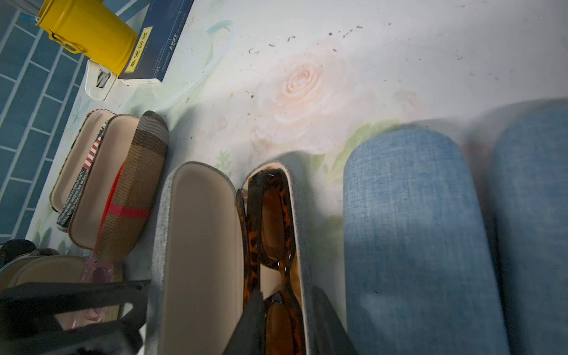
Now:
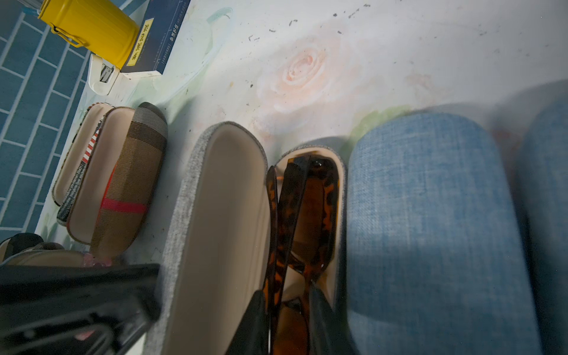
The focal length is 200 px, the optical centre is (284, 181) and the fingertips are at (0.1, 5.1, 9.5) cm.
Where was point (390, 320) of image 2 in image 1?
[383, 307]
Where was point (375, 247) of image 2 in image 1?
[368, 246]
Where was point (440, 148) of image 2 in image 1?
[420, 160]
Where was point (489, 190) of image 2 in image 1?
[460, 195]
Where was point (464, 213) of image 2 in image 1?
[441, 214]
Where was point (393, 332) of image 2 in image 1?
[386, 317]
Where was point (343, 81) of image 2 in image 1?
[338, 95]
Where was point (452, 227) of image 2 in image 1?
[431, 226]
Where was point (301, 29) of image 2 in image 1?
[299, 45]
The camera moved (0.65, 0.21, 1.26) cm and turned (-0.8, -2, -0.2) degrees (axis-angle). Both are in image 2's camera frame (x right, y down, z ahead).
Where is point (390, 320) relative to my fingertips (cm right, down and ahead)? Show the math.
Same point in image 1: (383, 307)
Lens distortion: small
Without the rotation = (383, 307) rotated by (0.8, 2, 0.2) degrees = (390, 306)
Parallax in y = 306 - 320 = -14 px
Pixels from centre = 306 - 181 = 125 px
Depth = (focal length · move down - pixels from centre · move ahead) / parallax = (200 · 0.21 - 125 · 1.26) / (-14) = (42 - 157.5) / (-14) = -115.5 / (-14) = 8.2 cm
Right of the camera ≈ 4.4 cm
Down from the camera ≈ 5.3 cm
From the fingertips = (right, down, depth) - fingertips = (4.4, 5.3, 8.2) - (0.1, 5.1, 9.5) = (4.3, 0.2, -1.3) cm
Between the fingers? maybe
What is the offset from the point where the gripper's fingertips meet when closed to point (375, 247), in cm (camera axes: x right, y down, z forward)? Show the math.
Same point in image 1: (368, 246)
Lens distortion: small
Without the rotation = (368, 246) rotated by (0.8, 2, 0.2) degrees = (376, 244)
Parallax in y = 244 - 247 = -3 px, too small to triangulate
Depth by eye ≈ 8.8 cm
Right of the camera ≈ 4.0 cm
Down from the camera ≈ 2.7 cm
From the fingertips = (right, down, depth) - fingertips = (4.0, 2.7, 8.8) - (0.1, 5.1, 9.5) = (3.9, -2.4, -0.7) cm
Between the fingers? no
